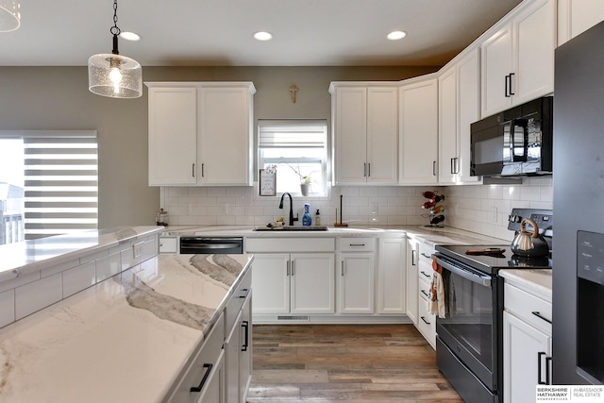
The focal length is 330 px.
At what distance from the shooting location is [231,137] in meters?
3.39

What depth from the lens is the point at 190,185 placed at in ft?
11.2

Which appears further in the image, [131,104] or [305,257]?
[131,104]

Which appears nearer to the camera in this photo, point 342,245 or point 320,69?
point 342,245

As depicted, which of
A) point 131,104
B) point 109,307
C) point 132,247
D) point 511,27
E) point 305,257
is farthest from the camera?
point 131,104

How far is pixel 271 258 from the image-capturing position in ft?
10.3

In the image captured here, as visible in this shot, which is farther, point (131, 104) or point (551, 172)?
point (131, 104)

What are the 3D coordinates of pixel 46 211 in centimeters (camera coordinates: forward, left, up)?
(370, 283, -11)

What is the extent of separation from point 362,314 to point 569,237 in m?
2.38

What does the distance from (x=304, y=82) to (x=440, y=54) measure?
144 centimetres

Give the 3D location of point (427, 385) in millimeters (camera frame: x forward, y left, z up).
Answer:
(2230, -841, -1229)

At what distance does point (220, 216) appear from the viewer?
3.76 meters

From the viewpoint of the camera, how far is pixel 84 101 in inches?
146

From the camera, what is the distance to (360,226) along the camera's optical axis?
3.68 metres

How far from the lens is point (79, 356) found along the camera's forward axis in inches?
30.3

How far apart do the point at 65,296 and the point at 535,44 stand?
8.60ft

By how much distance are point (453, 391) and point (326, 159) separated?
2472mm

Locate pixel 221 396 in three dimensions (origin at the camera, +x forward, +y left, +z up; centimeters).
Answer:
(124, 30, -73)

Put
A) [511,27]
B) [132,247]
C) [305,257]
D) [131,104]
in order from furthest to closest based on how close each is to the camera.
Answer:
[131,104]
[305,257]
[511,27]
[132,247]

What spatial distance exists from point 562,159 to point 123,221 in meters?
3.96

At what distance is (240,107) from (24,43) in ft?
6.89

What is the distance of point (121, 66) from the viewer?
6.15 feet

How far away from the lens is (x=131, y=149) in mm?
3744
